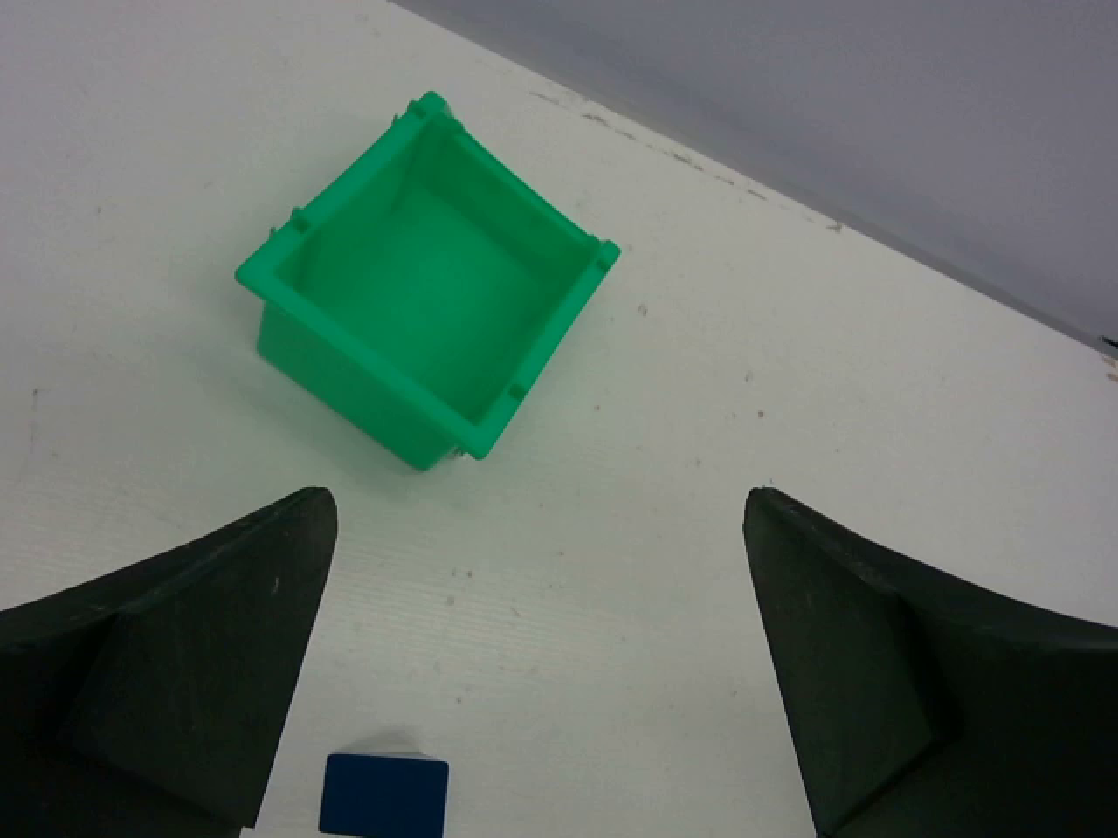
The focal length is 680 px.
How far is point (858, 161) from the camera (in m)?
0.575
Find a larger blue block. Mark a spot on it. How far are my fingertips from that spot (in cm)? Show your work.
Where the fingertips would meet: at (532, 537), depth ~ 14.8 cm
Larger blue block: at (374, 795), depth ~ 27.6 cm
Ahead = object depth - fingertip depth = 27.6 - 14.8 = 12.8 cm
Right of the fingertips ~ -7.2 cm
Down from the fingertips ~ 12.7 cm
Total distance = sqrt(ahead**2 + right**2 + down**2) = sqrt(12.8**2 + (-7.2)**2 + 12.7**2) = 19.4 cm
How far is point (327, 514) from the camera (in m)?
0.147
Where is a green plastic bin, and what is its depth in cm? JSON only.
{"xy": [425, 287], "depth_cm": 38.5}
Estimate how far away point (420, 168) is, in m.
0.382
